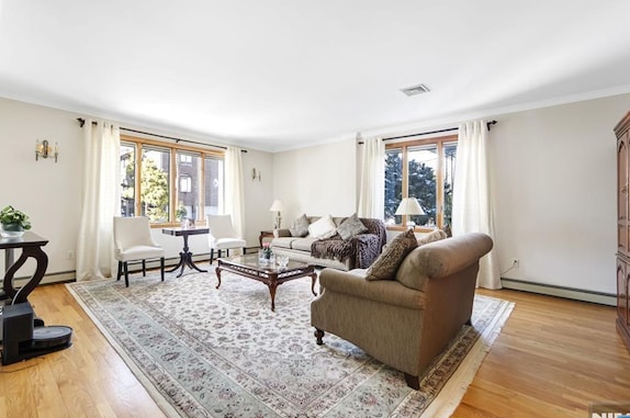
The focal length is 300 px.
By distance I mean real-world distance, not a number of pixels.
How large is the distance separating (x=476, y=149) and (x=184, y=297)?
14.4 feet

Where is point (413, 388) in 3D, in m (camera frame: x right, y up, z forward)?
(0.60, -1.11, 1.89)

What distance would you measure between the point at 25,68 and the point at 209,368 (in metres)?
3.49

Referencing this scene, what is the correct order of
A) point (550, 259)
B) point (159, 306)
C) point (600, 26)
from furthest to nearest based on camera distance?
point (550, 259) → point (159, 306) → point (600, 26)

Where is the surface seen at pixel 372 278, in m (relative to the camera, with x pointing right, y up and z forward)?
(0.38, -0.46, 2.03)

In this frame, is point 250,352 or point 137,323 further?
point 137,323

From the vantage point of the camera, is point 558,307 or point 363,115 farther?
point 363,115

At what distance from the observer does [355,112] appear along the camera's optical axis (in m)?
4.45

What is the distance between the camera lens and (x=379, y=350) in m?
2.03

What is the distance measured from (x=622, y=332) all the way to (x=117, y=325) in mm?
4502

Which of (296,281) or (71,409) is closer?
(71,409)

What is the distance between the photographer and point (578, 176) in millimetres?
3743

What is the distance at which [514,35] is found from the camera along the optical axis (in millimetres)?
2396

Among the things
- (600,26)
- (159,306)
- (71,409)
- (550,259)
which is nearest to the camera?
(71,409)

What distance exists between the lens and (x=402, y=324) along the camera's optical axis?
6.24 ft

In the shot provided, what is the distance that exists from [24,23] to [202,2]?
4.85ft

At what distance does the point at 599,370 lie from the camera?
2.19 m

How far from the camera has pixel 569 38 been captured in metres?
2.46

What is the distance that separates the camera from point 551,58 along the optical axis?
2.80 m

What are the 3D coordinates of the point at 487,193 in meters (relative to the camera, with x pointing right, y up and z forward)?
(2.42, 0.22, 4.26)

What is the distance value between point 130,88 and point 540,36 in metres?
4.12

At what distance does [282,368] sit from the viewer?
2.09 metres

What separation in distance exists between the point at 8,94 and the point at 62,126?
2.05 ft
